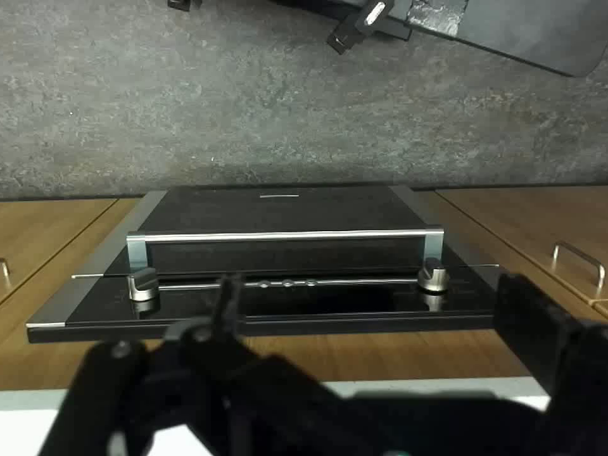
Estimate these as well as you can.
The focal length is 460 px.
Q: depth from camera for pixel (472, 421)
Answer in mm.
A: It's roughly 91 mm from the lens.
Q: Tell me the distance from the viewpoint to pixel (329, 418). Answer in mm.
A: Close to 81 mm.
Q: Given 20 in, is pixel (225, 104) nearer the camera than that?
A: no
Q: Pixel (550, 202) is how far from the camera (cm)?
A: 102.8 cm.
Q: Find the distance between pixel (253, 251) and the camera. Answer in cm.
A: Maybe 67.2 cm.
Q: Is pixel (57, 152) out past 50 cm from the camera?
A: yes
